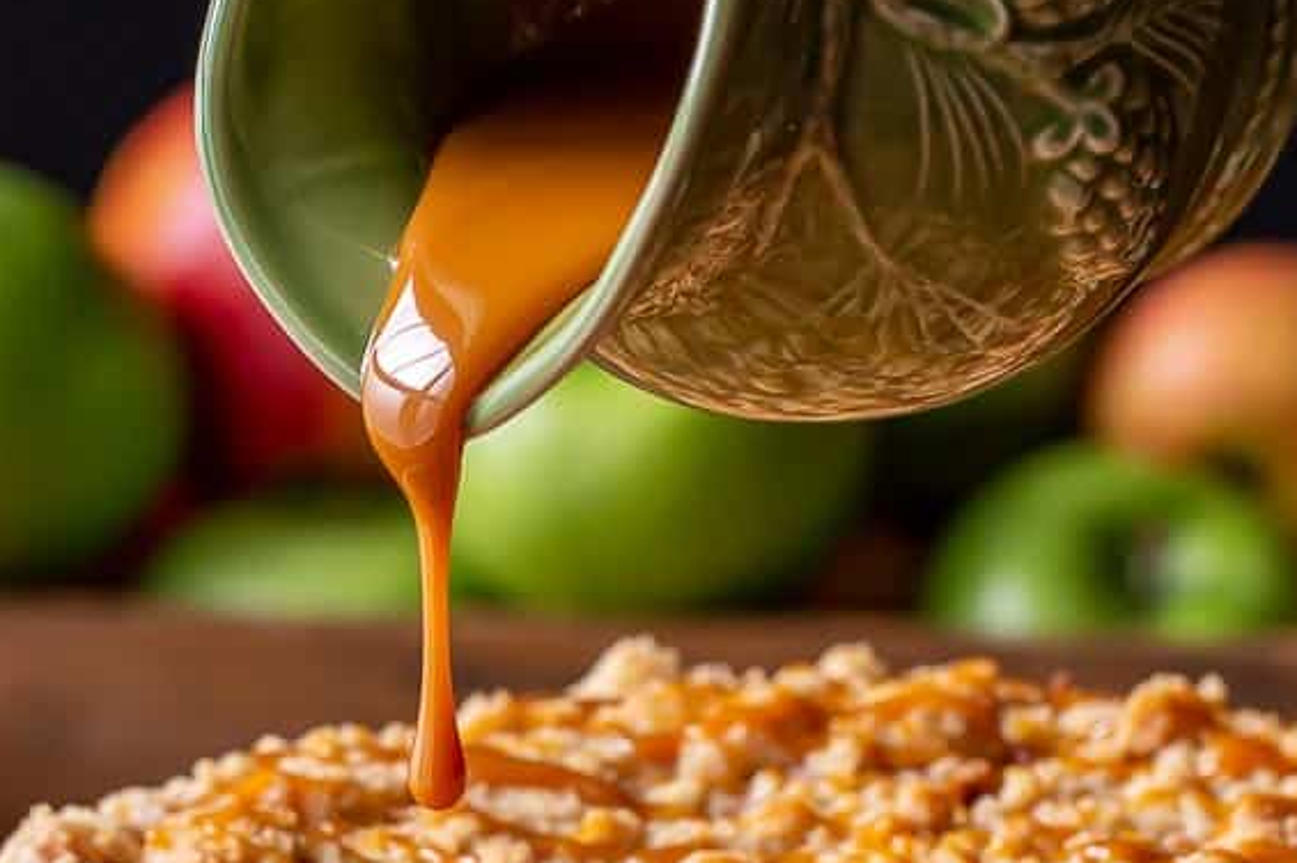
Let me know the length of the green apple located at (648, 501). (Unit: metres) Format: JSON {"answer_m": 0.075}
